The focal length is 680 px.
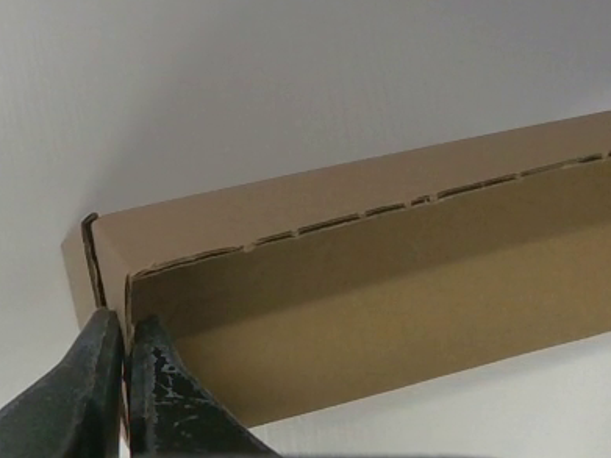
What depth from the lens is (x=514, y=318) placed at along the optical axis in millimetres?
227

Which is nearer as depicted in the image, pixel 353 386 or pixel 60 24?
pixel 353 386

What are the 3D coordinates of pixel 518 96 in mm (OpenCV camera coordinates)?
(120, -77, 427)

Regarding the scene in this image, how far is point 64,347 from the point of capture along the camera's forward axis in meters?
0.33

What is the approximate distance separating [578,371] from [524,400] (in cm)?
4.0

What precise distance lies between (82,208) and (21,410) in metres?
0.26

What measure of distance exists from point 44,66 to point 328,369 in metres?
0.22

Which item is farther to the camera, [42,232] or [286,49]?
[286,49]

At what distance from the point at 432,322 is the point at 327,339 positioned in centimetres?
3.5

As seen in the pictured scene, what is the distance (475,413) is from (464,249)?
0.753 ft

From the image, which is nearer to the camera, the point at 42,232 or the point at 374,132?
the point at 42,232

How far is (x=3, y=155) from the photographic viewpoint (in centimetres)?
31.6

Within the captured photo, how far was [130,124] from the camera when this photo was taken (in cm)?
34.1

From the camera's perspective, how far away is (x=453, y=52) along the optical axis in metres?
0.41

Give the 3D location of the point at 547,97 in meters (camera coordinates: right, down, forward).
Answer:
(0.138, -0.077, 0.435)

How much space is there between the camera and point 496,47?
0.42 metres

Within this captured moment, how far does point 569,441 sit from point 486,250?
271 mm

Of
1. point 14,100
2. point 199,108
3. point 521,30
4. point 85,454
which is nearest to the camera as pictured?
point 85,454

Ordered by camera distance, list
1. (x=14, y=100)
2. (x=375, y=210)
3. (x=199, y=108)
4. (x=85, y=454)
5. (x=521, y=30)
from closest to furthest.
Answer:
(x=85, y=454) < (x=375, y=210) < (x=14, y=100) < (x=199, y=108) < (x=521, y=30)

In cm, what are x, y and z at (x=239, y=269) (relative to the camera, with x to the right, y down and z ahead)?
(-1.8, 1.1, 18.0)

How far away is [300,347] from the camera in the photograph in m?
0.20

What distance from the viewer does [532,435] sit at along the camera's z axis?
428 millimetres

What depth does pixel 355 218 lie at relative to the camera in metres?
0.20
